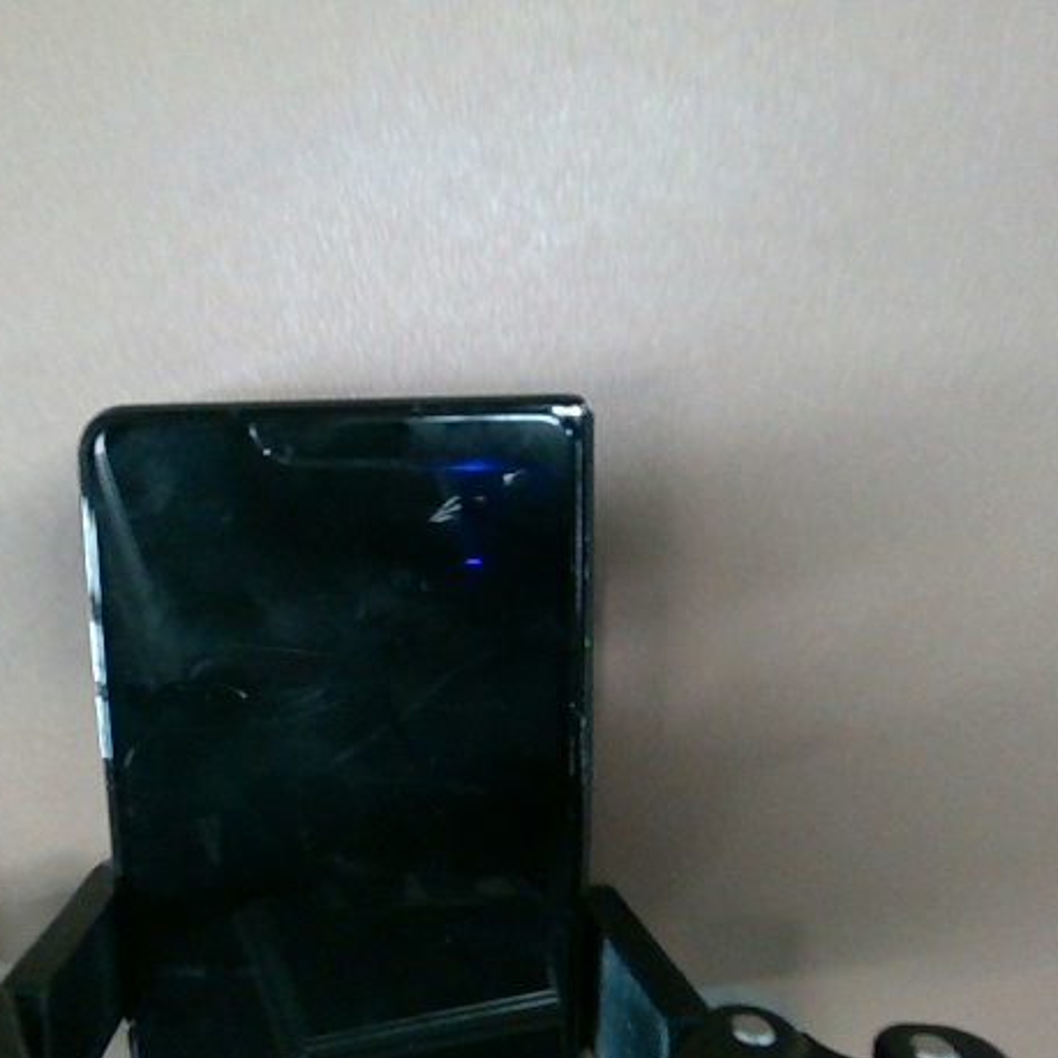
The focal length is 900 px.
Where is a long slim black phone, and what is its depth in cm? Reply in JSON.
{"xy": [340, 590], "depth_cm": 12.1}
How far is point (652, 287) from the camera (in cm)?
12.5
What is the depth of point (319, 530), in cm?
11.9
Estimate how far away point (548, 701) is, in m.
0.12
